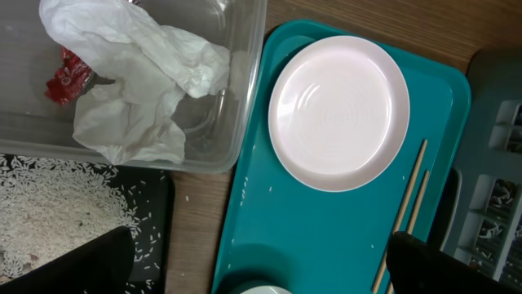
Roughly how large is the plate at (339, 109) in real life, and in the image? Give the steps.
True size ≈ 18.6 cm
Opposite edges: (338, 36), (338, 191)
Apparent size = 191 − 36 = 155 px
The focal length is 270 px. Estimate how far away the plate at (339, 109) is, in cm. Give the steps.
Depth = focal length × true size ÷ apparent size = 270 × 18.6 ÷ 155 = 32.4 cm
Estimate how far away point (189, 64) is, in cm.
25.1
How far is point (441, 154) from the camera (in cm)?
37.8
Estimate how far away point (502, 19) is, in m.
0.37
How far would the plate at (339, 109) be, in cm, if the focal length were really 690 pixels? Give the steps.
Depth = focal length × true size ÷ apparent size = 690 × 18.6 ÷ 155 = 82.8 cm
